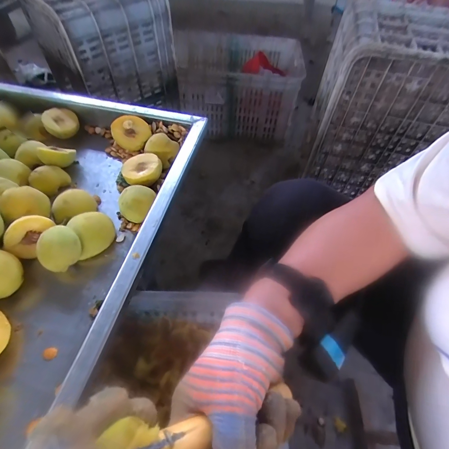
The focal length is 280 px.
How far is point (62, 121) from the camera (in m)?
0.504
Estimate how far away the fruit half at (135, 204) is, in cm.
41.8
